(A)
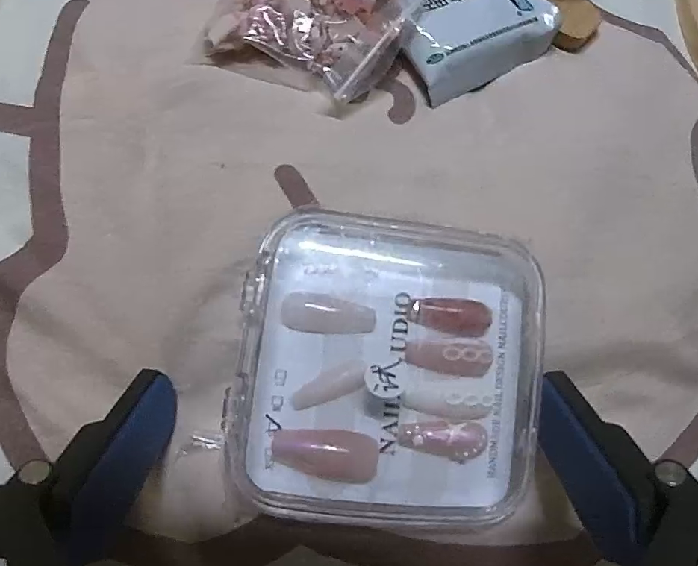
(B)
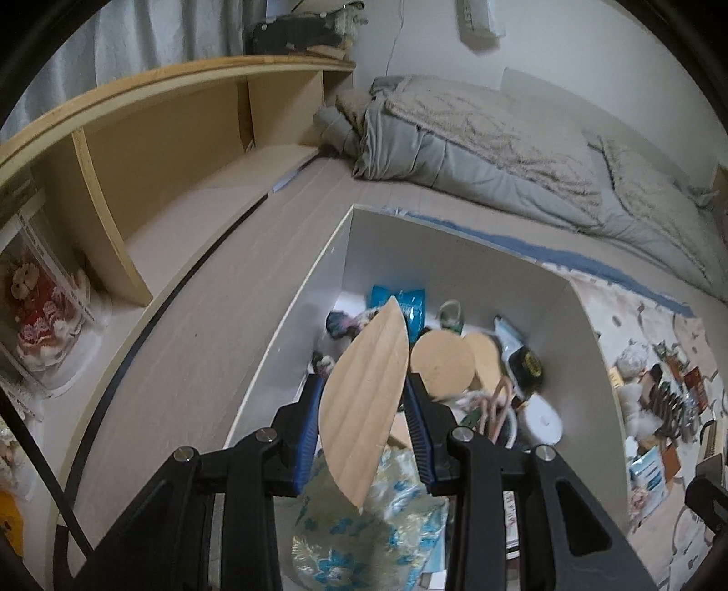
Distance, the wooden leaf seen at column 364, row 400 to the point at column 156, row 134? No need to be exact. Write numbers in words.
sixty-six centimetres
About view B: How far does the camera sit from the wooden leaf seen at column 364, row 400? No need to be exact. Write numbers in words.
eleven centimetres
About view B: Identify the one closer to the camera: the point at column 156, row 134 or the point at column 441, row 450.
the point at column 441, row 450
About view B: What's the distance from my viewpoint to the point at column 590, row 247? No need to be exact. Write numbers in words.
fifty-four centimetres
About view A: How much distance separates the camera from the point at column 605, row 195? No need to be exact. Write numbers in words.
thirteen centimetres
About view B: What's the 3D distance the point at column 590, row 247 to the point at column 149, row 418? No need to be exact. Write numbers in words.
ninety-three centimetres
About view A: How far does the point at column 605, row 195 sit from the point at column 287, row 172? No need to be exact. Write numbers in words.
ten centimetres
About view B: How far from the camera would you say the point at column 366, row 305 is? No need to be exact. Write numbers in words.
thirty-three centimetres
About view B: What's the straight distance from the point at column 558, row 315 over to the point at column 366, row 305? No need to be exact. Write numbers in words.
twenty-three centimetres
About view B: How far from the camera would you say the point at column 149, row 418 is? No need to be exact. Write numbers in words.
twenty-two centimetres
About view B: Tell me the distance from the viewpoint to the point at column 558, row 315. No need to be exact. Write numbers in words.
twenty-six centimetres
